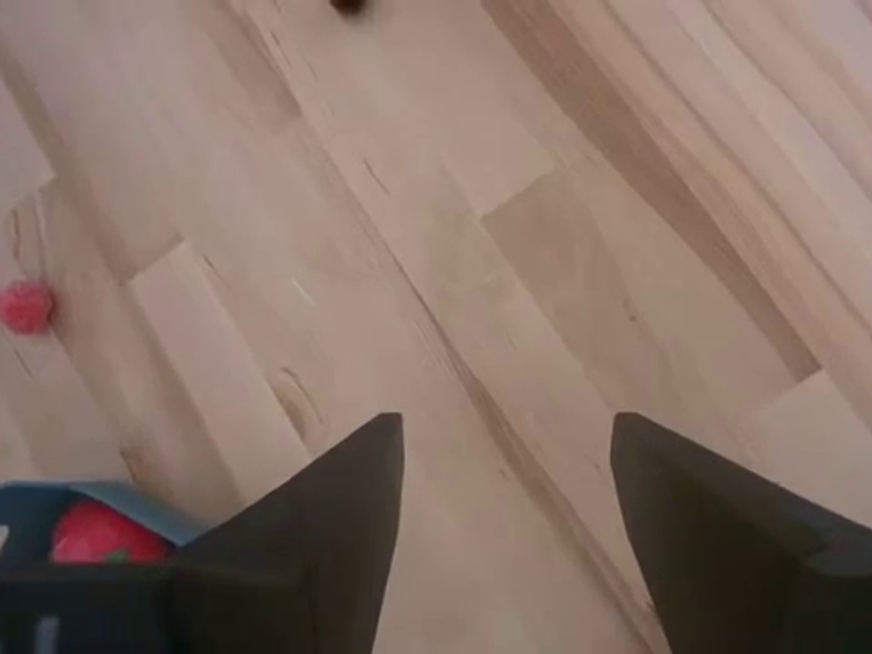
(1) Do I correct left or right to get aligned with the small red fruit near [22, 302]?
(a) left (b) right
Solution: (a)
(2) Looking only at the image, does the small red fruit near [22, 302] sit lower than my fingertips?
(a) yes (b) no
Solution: (b)
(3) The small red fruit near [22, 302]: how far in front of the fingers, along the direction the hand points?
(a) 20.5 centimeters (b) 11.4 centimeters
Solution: (a)
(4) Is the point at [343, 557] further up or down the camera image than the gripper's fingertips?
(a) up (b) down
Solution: (b)
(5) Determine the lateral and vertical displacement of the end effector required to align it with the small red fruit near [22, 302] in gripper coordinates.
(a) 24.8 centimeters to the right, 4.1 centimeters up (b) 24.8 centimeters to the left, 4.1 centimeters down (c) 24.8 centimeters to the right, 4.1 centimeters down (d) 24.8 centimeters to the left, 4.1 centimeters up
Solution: (b)
